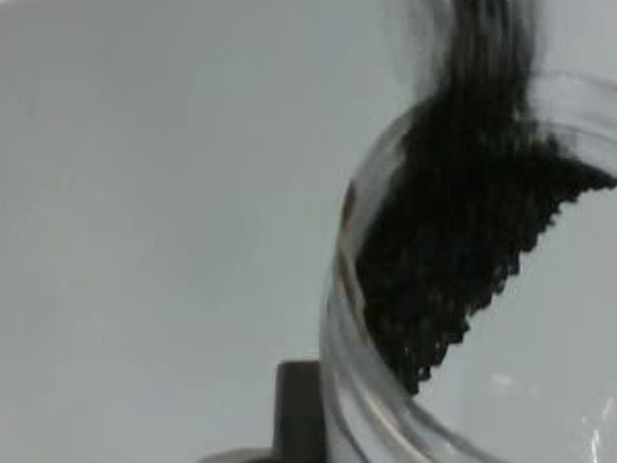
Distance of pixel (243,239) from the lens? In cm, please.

110.4

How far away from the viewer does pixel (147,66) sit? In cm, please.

111.9

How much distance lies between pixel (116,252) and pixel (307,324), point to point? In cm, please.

18.4

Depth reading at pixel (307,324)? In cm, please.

109.4

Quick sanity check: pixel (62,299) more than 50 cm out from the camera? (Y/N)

Y

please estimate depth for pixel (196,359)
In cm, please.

110.7

